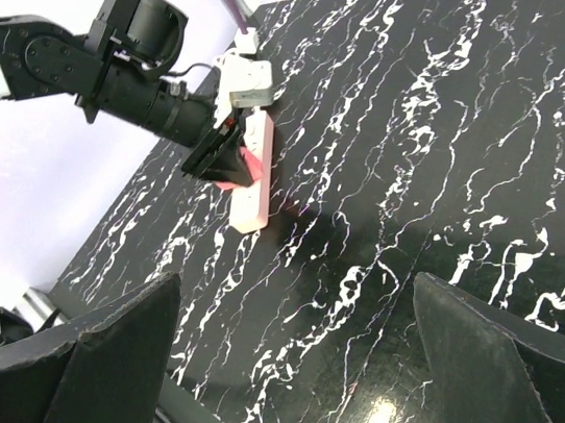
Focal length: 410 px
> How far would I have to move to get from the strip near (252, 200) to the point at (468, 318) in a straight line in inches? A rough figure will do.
17
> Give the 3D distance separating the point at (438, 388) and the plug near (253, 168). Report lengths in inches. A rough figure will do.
17
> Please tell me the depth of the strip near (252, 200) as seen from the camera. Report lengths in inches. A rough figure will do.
21
